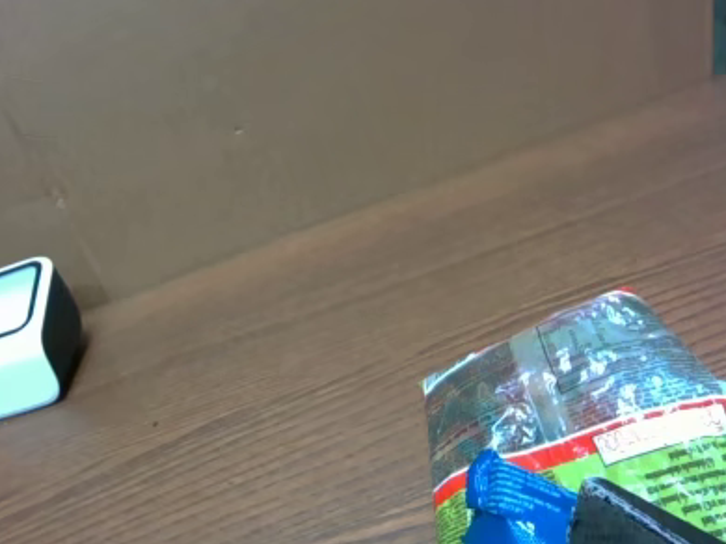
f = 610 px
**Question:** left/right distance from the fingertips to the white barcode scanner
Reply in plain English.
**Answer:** 21.0 cm to the left, approximately.

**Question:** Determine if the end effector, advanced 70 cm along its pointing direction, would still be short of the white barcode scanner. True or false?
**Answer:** false

